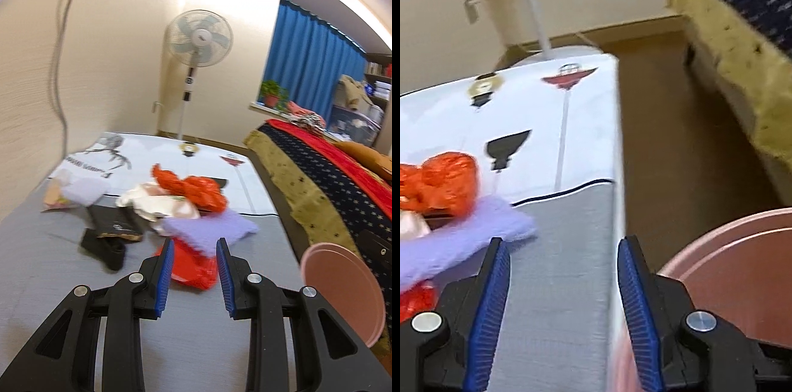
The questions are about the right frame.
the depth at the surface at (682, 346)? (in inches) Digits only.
3.1
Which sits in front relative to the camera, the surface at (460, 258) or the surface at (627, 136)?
surface at (460, 258)
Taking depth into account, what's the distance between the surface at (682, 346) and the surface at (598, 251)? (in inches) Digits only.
8.1
